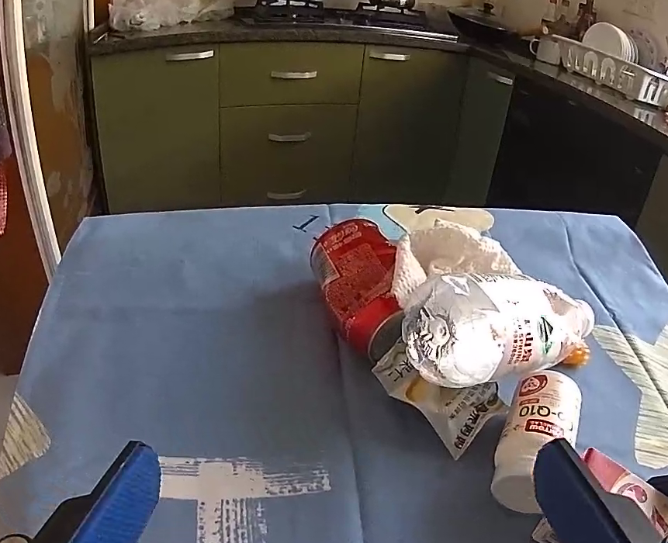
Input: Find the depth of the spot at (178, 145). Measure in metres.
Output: 1.440
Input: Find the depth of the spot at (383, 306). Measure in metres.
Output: 0.299
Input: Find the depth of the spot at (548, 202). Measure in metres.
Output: 1.281
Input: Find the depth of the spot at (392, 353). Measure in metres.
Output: 0.292
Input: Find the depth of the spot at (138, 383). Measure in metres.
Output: 0.293
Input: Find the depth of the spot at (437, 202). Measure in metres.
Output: 1.868
